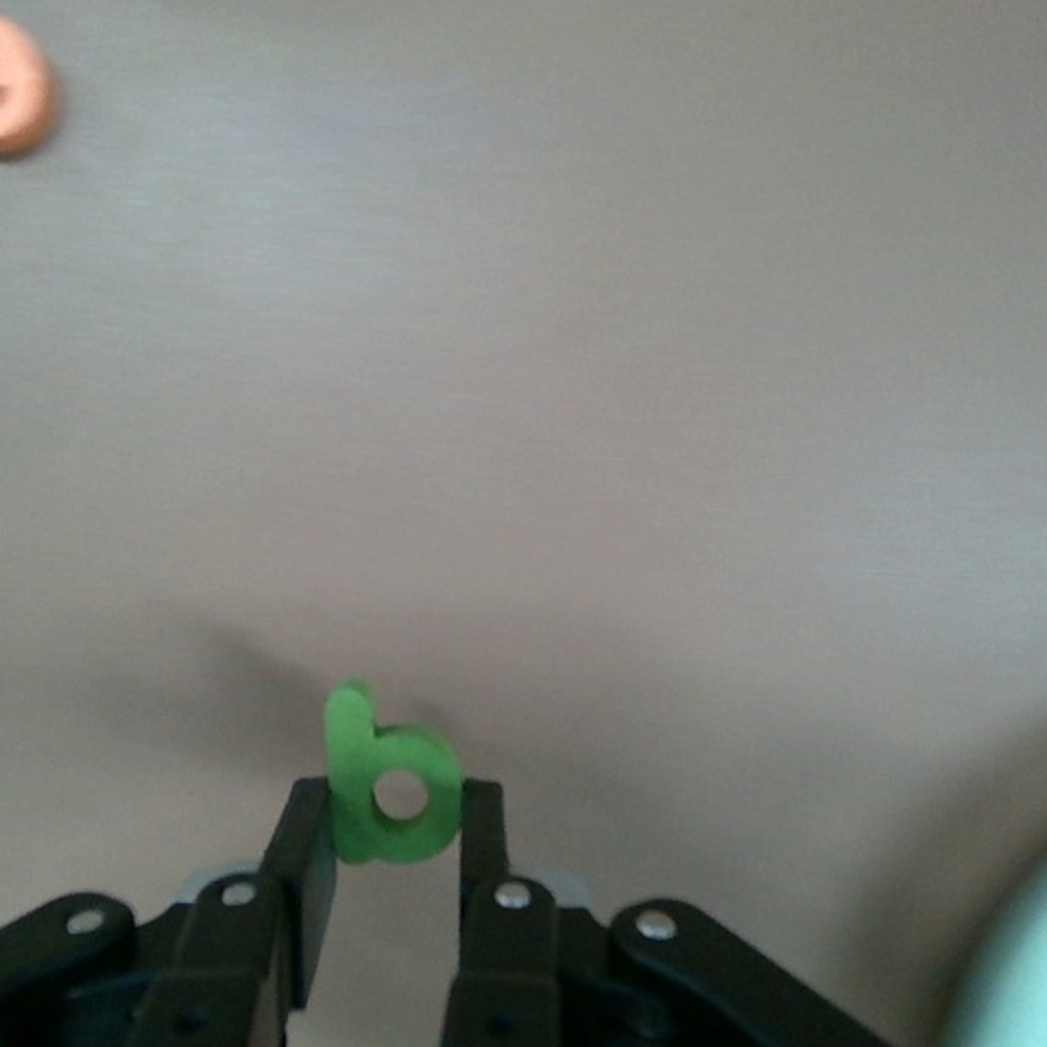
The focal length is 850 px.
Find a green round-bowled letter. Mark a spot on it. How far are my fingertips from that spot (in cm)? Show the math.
Where the fingertips would meet: at (401, 834), depth ≈ 16.4 cm
Green round-bowled letter: at (367, 751), depth ≈ 15.3 cm
Ahead = object depth - fingertip depth = 15.3 - 16.4 = -1.1 cm
Right of the fingertips ≈ -0.5 cm
Down from the fingertips ≈ -1.9 cm
Distance = √(ahead² + right² + down²) = √((-1.1)² + (-0.5)² + (-1.9)²) = 2.3 cm
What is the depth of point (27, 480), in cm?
18.9
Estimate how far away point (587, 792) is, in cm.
20.2
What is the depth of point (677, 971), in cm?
10.1
